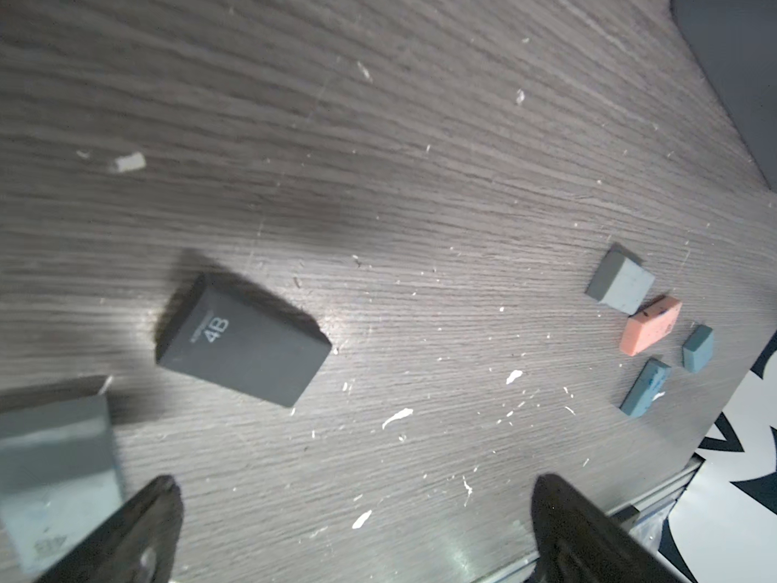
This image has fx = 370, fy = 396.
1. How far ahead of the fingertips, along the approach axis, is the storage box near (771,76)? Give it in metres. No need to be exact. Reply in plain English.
The storage box near (771,76) lies ahead of the gripper tips, along the gripper axis, by 0.11 m.
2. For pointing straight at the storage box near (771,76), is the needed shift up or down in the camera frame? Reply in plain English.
In the wrist camera frame, the gripper points at the storage box near (771,76) by going up.
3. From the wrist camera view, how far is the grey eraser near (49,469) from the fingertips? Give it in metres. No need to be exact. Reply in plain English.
The gap between the jaw tips and the grey eraser near (49,469) is about 0.08 m.
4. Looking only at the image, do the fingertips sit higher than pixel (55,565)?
Yes.
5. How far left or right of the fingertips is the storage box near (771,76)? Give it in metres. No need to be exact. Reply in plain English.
Centering the tool tip on the storage box near (771,76) calls for a sideways translation of 0.17 m right.
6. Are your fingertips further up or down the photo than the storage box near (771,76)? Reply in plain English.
In the photo, the fingertips appear further down.
